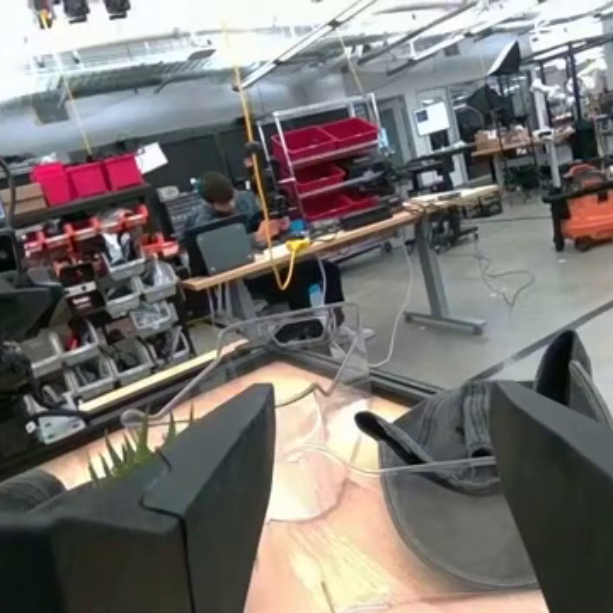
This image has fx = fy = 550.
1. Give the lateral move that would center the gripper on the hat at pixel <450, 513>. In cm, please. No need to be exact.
7 cm to the right.
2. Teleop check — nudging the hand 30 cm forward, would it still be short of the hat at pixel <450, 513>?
Nope.
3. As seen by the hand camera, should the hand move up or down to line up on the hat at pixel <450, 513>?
Down.
